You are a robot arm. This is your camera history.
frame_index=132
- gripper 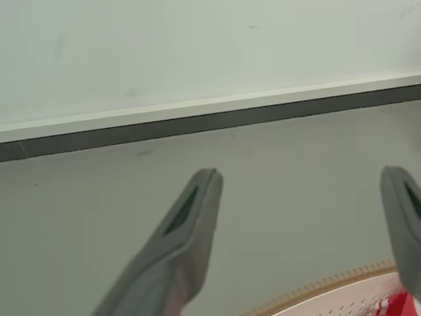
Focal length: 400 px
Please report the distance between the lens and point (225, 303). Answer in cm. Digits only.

51.7

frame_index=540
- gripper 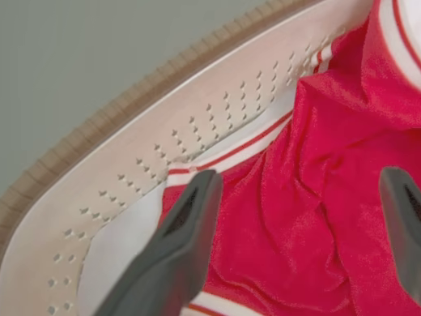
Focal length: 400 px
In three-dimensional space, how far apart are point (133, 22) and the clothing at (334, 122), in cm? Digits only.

21.2

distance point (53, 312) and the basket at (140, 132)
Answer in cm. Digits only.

9.7

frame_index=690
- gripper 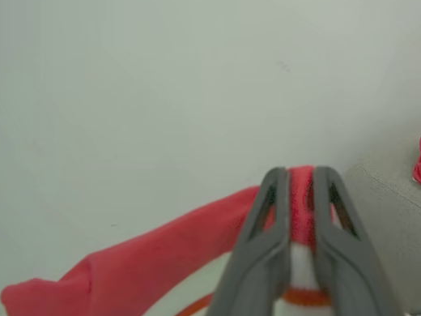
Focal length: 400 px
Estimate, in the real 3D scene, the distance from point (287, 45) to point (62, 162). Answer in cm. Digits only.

43.5

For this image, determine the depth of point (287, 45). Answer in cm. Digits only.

73.2

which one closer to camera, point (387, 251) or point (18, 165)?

point (387, 251)

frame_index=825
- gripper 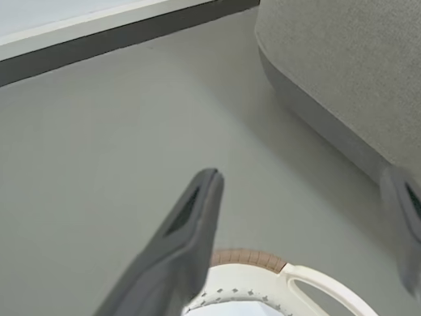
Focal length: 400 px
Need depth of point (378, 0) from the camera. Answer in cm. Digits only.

36.3

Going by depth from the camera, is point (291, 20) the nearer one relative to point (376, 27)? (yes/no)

No

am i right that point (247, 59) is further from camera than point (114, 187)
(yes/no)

Yes

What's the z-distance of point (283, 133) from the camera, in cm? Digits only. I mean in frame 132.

73.4

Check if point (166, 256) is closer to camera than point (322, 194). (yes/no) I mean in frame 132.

Yes

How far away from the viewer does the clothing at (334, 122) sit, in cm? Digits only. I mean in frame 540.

25.4

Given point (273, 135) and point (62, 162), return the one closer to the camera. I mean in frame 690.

point (62, 162)

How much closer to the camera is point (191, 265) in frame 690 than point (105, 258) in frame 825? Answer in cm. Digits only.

31.9

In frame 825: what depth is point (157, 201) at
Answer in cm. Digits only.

50.1

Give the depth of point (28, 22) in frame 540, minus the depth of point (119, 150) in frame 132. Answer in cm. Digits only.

-34.7

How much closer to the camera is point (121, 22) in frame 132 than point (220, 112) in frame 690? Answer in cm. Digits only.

15.0

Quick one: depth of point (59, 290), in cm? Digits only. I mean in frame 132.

55.1

